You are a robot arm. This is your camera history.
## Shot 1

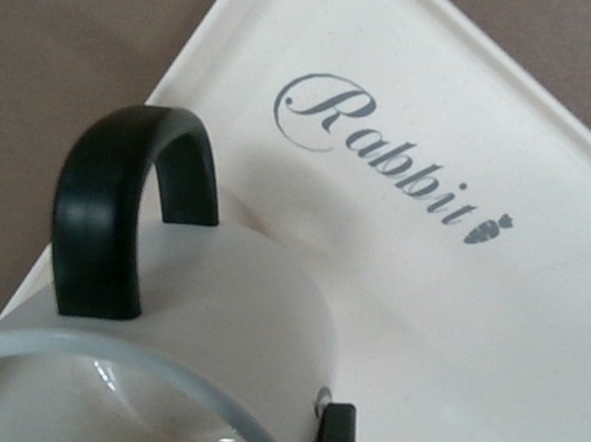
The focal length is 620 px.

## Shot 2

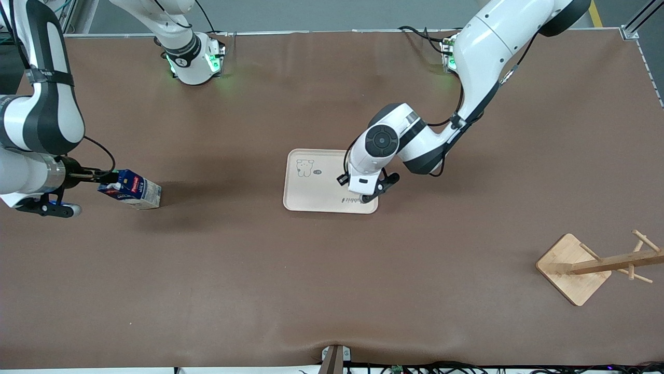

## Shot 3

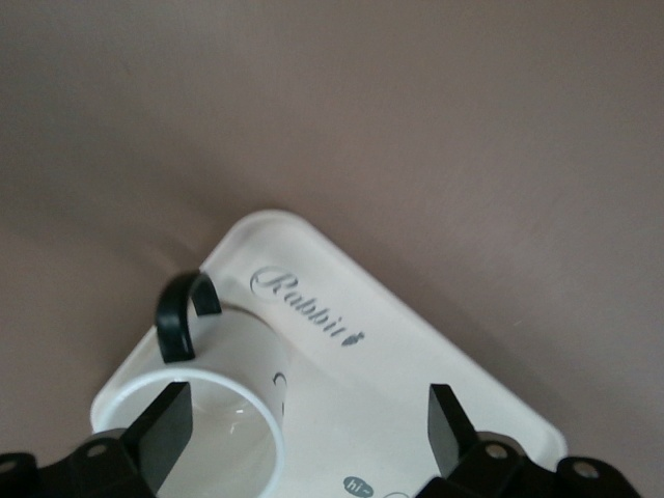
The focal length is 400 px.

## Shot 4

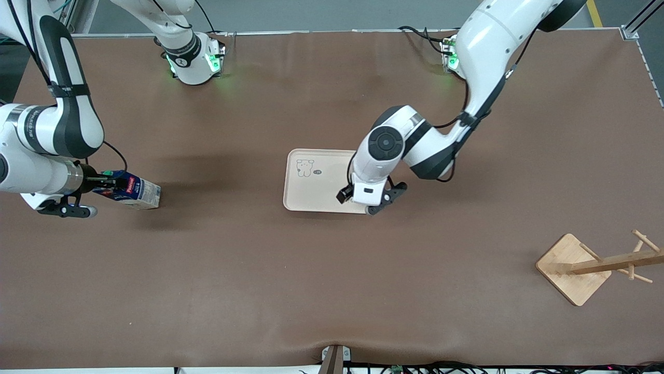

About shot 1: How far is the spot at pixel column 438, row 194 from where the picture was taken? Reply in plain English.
The camera is separated from the spot at pixel column 438, row 194 by 7.9 in.
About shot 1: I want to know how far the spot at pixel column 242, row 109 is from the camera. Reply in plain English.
The range from the camera to the spot at pixel column 242, row 109 is 7.8 in.
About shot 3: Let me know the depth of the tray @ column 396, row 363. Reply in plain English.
The tray @ column 396, row 363 has a depth from the camera of 11.2 in.
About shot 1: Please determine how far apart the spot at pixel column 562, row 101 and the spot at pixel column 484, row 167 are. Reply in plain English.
Between the spot at pixel column 562, row 101 and the spot at pixel column 484, row 167, the distance is 1.3 in.
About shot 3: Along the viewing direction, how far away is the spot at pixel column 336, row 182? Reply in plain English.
The camera sees the spot at pixel column 336, row 182 at a depth of 10.0 in.
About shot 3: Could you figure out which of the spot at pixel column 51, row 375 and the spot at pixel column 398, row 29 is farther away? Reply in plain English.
Between the spot at pixel column 51, row 375 and the spot at pixel column 398, row 29, the more distant from the lens is the spot at pixel column 51, row 375.
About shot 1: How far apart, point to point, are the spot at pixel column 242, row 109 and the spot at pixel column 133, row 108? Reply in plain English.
The real-world distance between the spot at pixel column 242, row 109 and the spot at pixel column 133, row 108 is approximately 2.7 in.
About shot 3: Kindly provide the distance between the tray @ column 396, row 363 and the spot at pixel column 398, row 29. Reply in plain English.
The spot at pixel column 398, row 29 lies at a distance from the tray @ column 396, row 363 of about 8.5 in.
